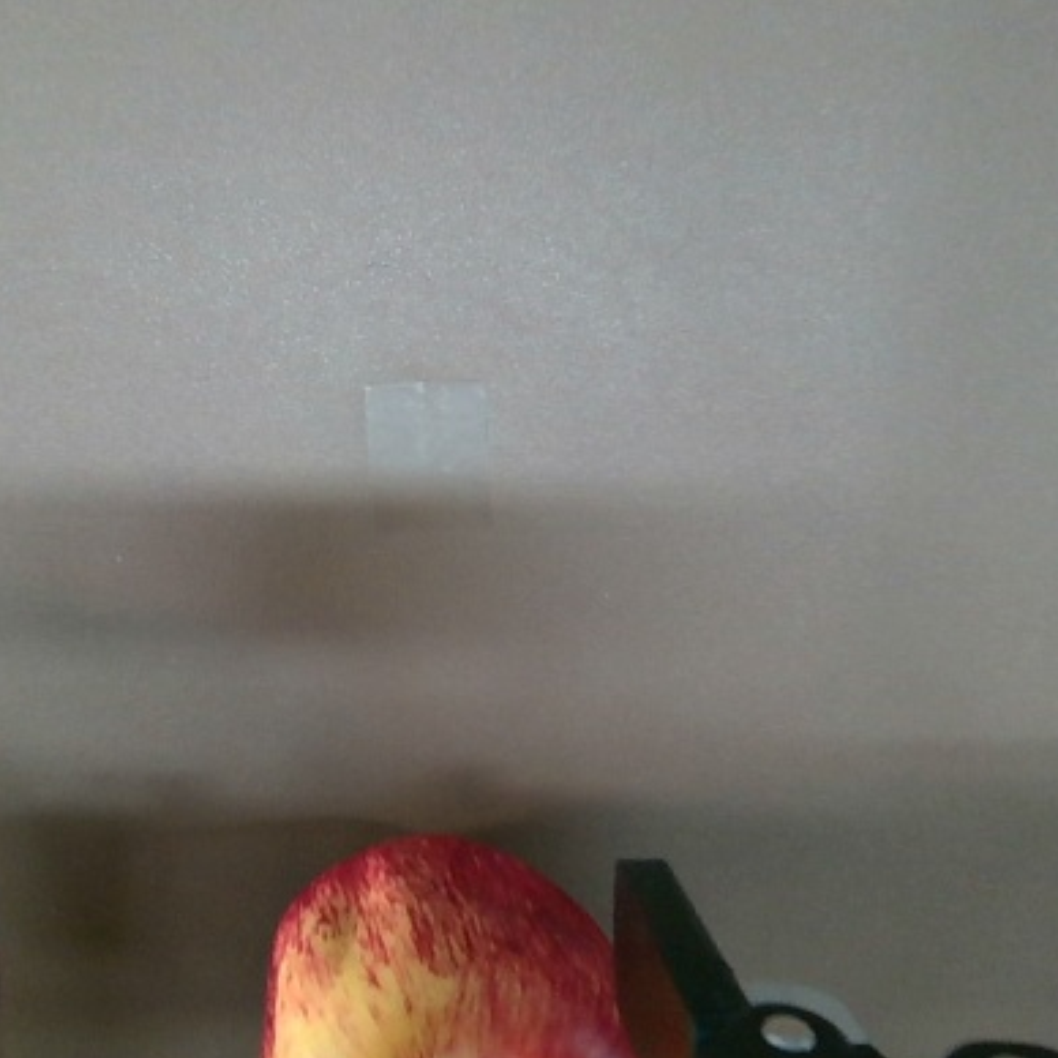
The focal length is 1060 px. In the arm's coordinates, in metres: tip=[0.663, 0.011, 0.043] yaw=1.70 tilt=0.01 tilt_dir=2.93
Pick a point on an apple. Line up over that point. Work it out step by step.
Apple: pixel (443, 983)
Spot straight below the gripper: (325, 774)
Gap right in the picture ≈ 0.020 m
Gap up in the picture ≈ -0.016 m
Picture right, in the arm's axes = (cos(yaw), sin(yaw)) = (cos(1.70), sin(1.70)) = (-0.129, 0.992)
Picture up, in the arm's axes = (-sin(yaw), cos(yaw)) = (-0.992, -0.129)
Move = gap right × picture right + gap up × picture up = 0.020 × (-0.129, 0.992) + (-0.016) × (-0.992, -0.129) = (0.013, 0.022) m
Target = tip + move = (0.663, 0.011) + (0.013, 0.022) = (0.676, 0.033) m
Distance to move = √(0.013² + 0.022²) = 0.026 m
Lined up already (within 0.02 m)? 0.026 ≥ 0.02, so no
